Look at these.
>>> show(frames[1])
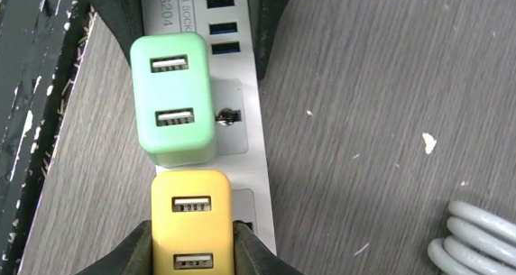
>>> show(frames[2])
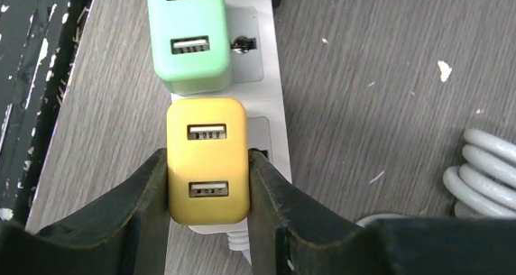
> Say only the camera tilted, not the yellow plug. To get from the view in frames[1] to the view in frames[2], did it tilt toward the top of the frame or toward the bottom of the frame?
Toward the bottom of the frame
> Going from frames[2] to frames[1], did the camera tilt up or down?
Up
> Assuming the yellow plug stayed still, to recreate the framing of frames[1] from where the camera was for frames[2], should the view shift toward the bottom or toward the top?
Toward the top
